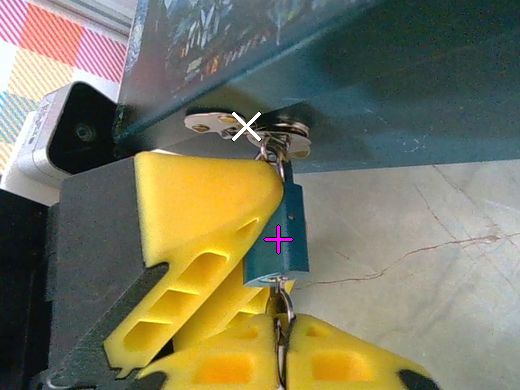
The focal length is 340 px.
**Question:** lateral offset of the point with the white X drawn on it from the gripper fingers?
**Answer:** Left by 0.009 m.

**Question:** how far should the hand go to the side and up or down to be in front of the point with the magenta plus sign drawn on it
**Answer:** Left by 0.001 m and up by 0.027 m.

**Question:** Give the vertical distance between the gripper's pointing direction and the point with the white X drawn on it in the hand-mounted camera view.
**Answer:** Up by 0.051 m.

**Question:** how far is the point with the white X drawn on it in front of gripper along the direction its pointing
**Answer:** Approx. 0.021 m.

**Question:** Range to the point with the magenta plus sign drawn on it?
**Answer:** Approx. 0.085 m.

